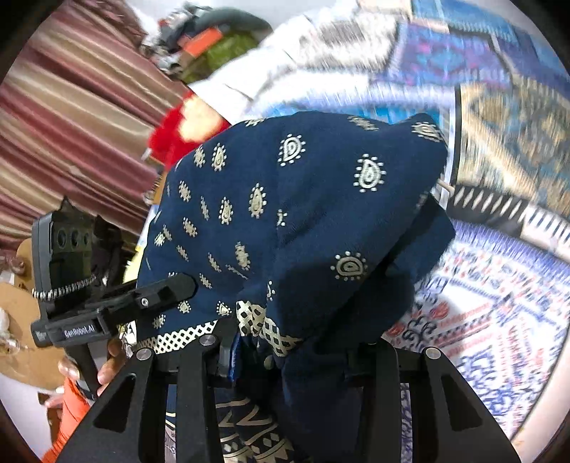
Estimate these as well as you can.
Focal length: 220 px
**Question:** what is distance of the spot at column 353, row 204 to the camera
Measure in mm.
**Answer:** 74 mm

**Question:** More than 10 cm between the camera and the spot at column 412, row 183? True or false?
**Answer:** False

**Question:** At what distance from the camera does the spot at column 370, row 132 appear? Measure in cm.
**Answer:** 7.6 cm

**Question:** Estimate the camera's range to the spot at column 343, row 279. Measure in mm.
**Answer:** 73 mm

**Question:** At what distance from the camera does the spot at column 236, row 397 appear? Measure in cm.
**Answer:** 8.4 cm

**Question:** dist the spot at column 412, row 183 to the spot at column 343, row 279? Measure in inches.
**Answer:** 1.7 in

